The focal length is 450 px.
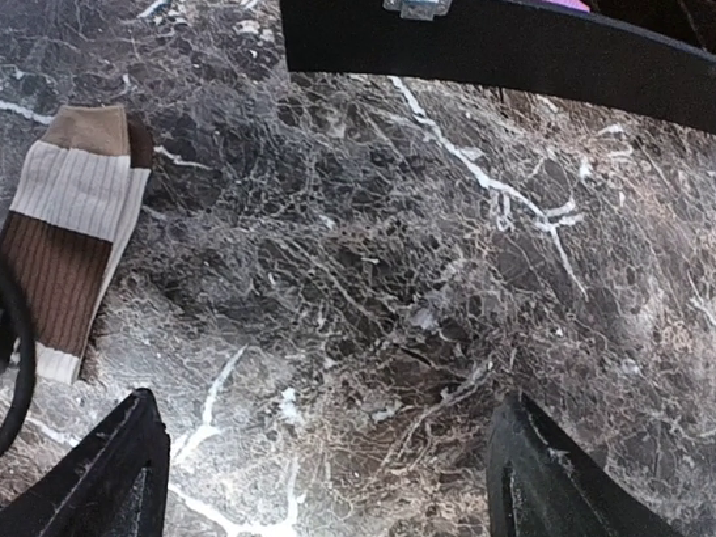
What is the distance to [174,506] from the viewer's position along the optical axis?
7.69 inches

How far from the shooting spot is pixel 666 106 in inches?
9.54

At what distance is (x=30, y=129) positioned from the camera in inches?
8.78

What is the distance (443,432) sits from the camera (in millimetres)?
214

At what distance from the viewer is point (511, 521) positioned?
0.227ft

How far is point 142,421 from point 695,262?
1.045ft

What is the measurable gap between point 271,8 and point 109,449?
0.27m

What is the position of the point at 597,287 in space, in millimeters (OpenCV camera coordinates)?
(138, 11, 234)

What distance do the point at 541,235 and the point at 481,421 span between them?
0.10m

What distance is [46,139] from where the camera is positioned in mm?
222

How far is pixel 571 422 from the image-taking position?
0.22m

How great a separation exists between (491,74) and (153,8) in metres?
0.22

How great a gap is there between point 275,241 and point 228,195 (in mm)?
36

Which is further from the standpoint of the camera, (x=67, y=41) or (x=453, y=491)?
(x=67, y=41)

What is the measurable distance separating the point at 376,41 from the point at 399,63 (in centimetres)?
2.4

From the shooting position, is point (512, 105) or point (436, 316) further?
point (512, 105)

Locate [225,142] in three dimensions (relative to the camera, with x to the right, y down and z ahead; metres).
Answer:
(-0.071, -0.069, 0.230)

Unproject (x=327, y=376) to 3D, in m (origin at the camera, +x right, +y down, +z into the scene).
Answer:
(-0.014, 0.053, 0.214)

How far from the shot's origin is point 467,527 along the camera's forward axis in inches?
8.10

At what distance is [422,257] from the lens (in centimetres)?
22.8

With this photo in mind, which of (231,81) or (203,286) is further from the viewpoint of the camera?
(231,81)
